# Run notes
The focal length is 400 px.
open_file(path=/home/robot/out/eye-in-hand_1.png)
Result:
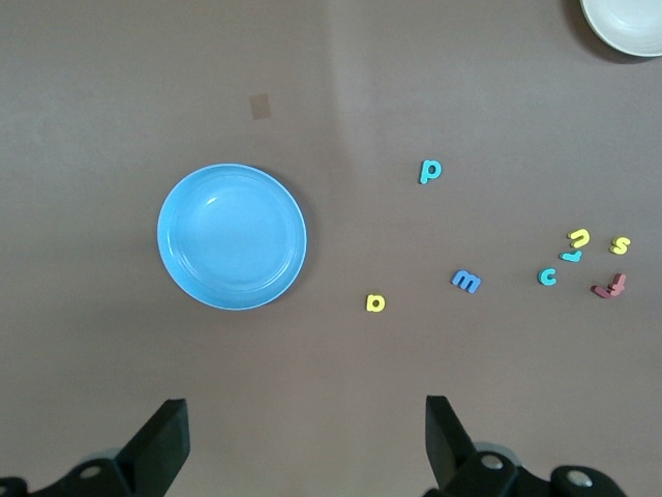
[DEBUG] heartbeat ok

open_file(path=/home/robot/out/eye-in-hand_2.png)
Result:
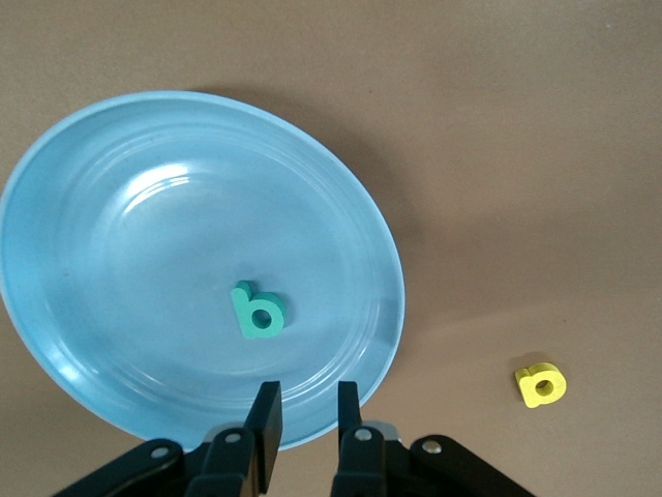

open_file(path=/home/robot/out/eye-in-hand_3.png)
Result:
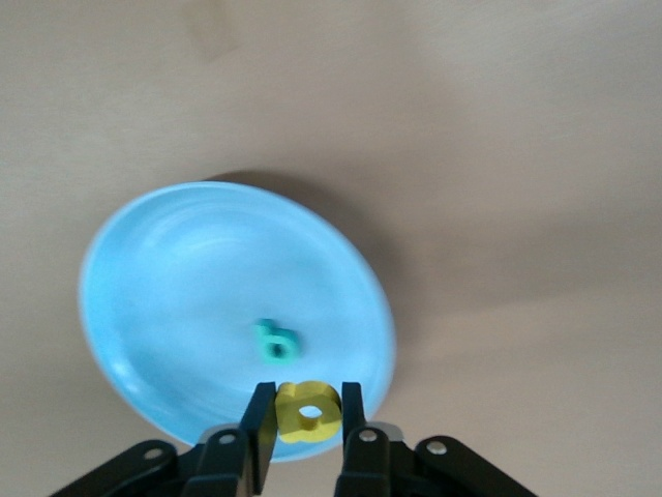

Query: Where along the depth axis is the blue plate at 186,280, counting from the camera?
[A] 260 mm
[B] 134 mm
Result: A
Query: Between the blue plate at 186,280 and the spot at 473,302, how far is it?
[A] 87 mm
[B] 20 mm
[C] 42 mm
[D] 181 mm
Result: D
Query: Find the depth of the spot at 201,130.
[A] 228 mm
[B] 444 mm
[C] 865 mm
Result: A
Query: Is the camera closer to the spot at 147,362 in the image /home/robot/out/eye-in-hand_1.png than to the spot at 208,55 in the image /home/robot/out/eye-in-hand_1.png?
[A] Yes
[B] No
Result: B
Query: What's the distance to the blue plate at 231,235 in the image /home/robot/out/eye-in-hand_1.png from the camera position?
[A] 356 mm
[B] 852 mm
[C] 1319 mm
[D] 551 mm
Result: D
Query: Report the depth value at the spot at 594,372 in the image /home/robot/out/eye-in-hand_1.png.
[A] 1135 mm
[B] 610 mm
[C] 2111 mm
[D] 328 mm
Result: B
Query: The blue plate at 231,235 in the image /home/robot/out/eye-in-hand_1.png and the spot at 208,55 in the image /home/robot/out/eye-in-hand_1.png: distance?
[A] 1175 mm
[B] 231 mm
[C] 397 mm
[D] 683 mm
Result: B
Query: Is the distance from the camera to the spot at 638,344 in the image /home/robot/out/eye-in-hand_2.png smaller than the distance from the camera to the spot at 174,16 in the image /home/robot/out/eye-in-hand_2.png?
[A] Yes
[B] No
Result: B
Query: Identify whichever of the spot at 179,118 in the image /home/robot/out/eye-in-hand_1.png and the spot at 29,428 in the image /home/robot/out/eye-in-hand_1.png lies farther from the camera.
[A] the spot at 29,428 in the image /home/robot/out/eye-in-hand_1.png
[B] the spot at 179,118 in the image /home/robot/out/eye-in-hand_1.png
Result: A
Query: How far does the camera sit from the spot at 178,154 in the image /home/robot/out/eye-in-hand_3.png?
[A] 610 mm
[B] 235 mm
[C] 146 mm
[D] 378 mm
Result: B
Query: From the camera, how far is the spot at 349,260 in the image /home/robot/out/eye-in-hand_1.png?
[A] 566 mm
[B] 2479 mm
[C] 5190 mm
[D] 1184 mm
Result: A
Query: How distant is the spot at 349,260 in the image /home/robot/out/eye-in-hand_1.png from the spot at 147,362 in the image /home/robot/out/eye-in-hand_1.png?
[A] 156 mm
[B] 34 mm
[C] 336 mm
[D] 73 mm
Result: C
